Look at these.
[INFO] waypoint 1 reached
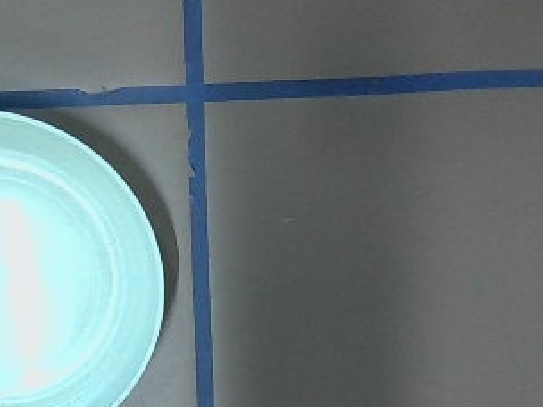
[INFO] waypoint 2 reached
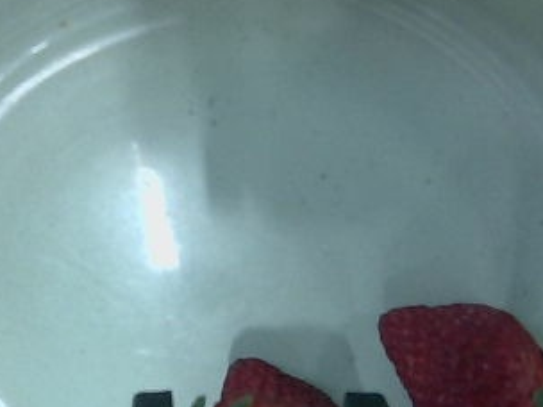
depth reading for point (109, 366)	20.4 centimeters.
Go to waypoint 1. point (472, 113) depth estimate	47.6 centimeters.
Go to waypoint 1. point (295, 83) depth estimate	46.6 centimeters.
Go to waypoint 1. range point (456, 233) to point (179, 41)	19.0 centimeters.
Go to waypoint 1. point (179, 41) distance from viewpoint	45.8 centimeters.
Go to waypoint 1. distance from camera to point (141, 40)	45.6 centimeters.
